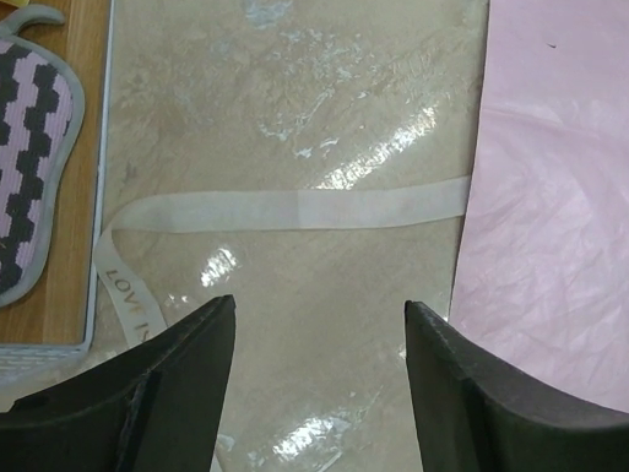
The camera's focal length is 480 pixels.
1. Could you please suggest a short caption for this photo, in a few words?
Black gripper above a pale ribbon
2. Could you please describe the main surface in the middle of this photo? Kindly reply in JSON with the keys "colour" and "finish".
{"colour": "beige", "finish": "shiny, marbled"}
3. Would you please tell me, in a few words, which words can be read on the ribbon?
"LOVE IS"
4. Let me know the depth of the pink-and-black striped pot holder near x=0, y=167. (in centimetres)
26.7 cm
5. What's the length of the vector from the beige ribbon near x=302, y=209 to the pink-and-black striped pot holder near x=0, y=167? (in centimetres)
16.8 cm
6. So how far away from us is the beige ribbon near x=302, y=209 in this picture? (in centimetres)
30.5 cm
